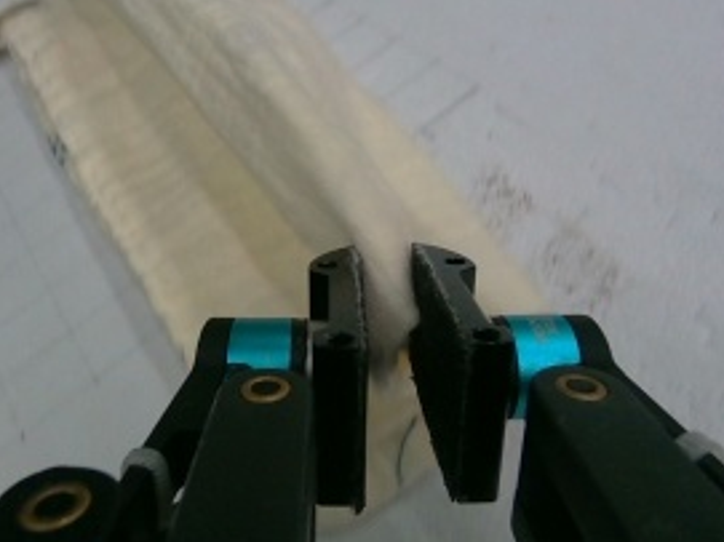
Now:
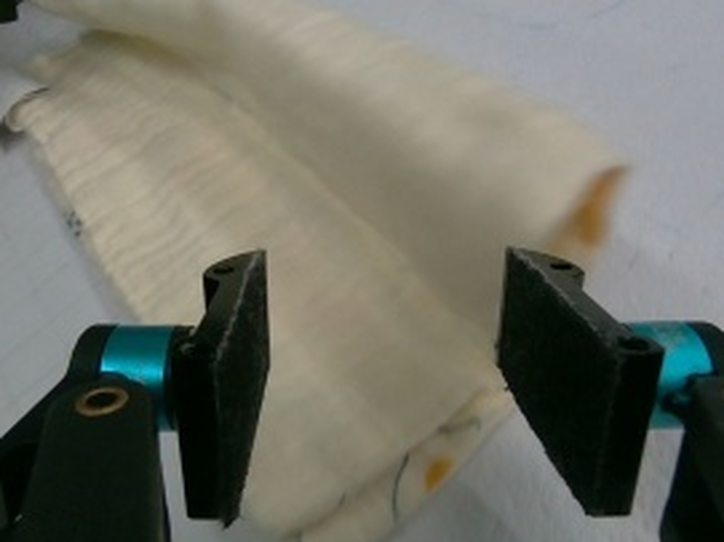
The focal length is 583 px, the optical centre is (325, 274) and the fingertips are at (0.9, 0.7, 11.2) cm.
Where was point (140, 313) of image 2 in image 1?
[127, 248]
